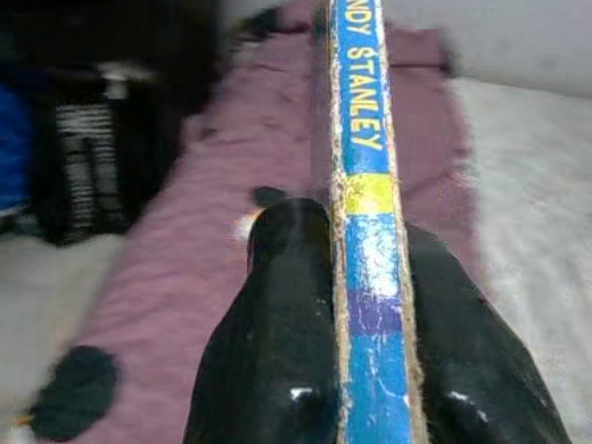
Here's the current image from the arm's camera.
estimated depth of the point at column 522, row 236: 72.5 centimeters.
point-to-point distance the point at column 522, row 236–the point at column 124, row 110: 76.9 centimeters.
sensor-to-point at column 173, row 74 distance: 103.5 centimeters.
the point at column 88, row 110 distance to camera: 105.1 centimeters.
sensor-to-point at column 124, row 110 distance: 106.1 centimeters.
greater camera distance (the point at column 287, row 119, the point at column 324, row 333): The point at column 287, row 119.
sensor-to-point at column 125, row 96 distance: 103.9 centimeters.
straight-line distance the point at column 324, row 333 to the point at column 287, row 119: 83.0 centimeters.
